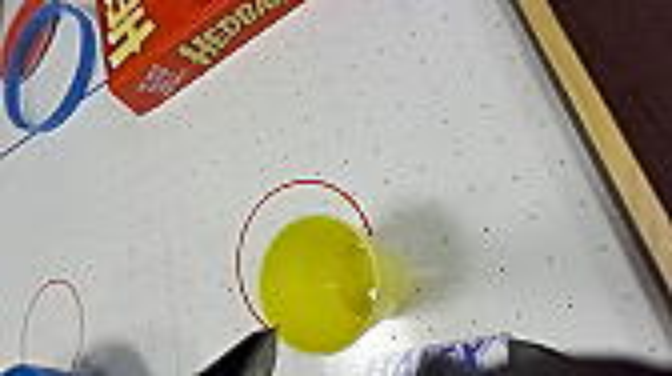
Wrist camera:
<question>What's the straight distance from the yellow bowl at [326, 286] over to the point at [438, 262] (meters)? Format: JSON</question>
<answer>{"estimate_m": 0.078}</answer>
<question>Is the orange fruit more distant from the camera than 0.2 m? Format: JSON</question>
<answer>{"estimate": null}</answer>
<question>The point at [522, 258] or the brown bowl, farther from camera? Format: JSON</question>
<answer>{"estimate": null}</answer>
